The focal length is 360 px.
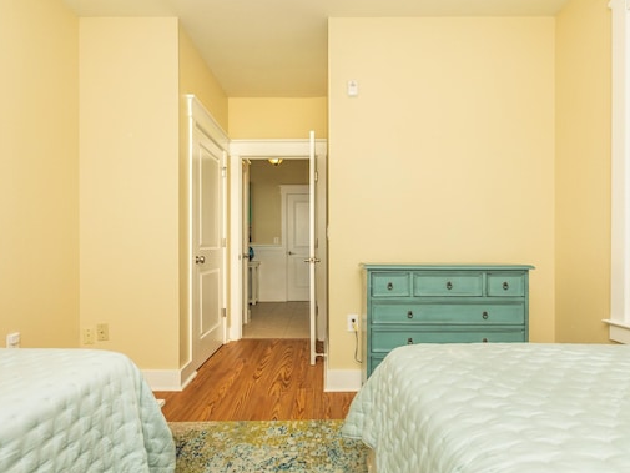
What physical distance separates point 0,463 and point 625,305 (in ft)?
8.31

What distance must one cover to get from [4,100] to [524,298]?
3084 millimetres

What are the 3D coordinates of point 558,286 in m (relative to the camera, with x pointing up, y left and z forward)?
(-0.34, -1.66, 2.42)

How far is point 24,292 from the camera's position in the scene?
2.06 metres

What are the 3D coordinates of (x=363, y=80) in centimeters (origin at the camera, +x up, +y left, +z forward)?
(107, -34, 252)

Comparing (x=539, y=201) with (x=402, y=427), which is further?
(x=539, y=201)

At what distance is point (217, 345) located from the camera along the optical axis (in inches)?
137

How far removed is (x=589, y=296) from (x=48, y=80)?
3547 millimetres

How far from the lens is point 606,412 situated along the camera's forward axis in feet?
2.29

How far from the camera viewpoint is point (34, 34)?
7.15ft

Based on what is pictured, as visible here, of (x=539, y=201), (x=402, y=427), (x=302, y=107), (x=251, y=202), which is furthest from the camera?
(x=251, y=202)

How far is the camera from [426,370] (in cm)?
99

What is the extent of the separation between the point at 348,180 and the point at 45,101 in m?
1.94

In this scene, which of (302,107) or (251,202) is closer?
(302,107)

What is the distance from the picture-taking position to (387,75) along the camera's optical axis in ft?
8.28

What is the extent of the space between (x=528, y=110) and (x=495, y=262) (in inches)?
42.3

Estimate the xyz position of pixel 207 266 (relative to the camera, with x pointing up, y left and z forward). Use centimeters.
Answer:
(-27, 94, 321)

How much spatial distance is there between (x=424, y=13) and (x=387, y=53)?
0.35 metres

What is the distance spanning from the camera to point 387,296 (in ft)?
7.07

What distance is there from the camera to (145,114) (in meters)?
2.56

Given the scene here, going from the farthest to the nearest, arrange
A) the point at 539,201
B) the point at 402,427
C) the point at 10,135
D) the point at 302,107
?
the point at 302,107
the point at 539,201
the point at 10,135
the point at 402,427

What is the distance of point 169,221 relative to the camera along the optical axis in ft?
8.34

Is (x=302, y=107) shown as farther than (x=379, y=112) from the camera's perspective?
Yes
